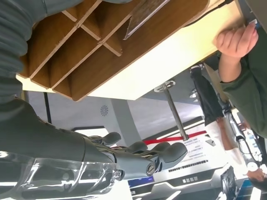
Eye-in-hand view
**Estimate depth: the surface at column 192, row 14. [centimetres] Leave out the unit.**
14.6

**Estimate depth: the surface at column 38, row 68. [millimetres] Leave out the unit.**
195

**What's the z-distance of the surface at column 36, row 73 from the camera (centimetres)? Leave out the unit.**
20.2

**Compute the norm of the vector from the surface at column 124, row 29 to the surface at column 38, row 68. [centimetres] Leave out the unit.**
9.9

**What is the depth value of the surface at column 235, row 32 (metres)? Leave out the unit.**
0.424

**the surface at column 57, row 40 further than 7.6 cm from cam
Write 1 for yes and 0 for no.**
1

